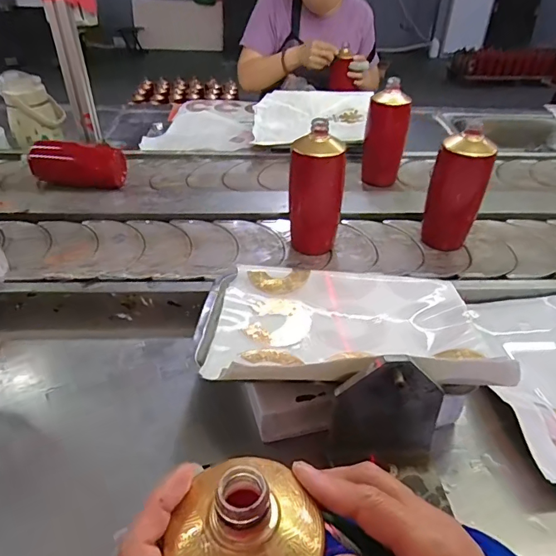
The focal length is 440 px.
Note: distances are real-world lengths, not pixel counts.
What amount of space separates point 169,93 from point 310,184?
1.98 m

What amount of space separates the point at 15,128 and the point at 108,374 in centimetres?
76.0

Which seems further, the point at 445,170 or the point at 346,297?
the point at 445,170

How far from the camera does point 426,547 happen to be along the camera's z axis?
0.20m

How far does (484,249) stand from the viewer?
0.75 m

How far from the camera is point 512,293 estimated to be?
63.7 cm

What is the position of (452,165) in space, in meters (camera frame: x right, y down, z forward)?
(0.265, -0.170, 0.672)

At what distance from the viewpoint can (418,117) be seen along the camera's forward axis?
1395 millimetres

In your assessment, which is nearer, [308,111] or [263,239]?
[263,239]

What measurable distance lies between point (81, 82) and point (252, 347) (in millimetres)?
825

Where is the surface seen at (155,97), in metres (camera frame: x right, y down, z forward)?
(-0.627, -0.922, 2.260)

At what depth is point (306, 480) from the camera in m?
0.23

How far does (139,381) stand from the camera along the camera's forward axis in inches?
20.59

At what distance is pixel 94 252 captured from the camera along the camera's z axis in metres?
0.71

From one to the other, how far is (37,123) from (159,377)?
0.78 metres

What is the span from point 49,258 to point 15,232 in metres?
0.10

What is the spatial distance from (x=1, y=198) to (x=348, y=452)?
753 millimetres

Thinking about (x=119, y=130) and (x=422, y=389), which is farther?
(x=119, y=130)

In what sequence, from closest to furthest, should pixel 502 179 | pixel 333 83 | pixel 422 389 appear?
pixel 422 389 → pixel 502 179 → pixel 333 83

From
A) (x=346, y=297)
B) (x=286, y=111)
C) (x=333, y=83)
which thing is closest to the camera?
(x=346, y=297)

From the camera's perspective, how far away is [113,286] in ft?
2.01

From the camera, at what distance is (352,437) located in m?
0.42

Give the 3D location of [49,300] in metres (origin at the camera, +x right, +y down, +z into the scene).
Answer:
(-0.313, 0.030, 0.606)
